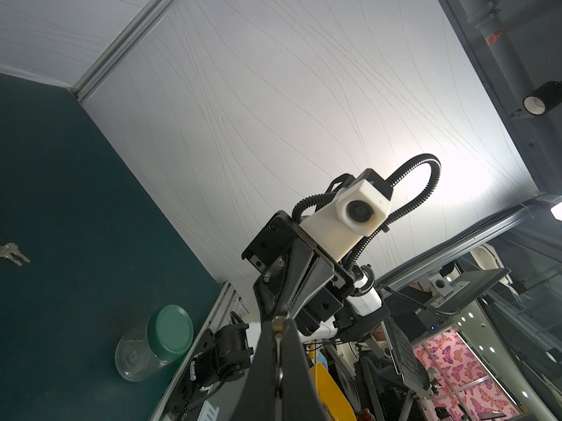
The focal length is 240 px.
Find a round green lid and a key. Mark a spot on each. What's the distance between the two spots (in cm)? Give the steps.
Round green lid: pixel (170, 323), depth ≈ 40.7 cm
Key: pixel (10, 246), depth ≈ 37.2 cm
Difference in the image plane ≈ 26.9 cm
Depth difference = 40.7 - 37.2 = 3.5 cm
Straight-line distance = sqrt(difference in the image plane^2 + depth difference^2) = sqrt(26.9^2 + 3.5^2) = 27.1 cm
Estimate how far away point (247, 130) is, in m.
0.717
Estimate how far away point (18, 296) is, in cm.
35.0
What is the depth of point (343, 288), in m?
0.231
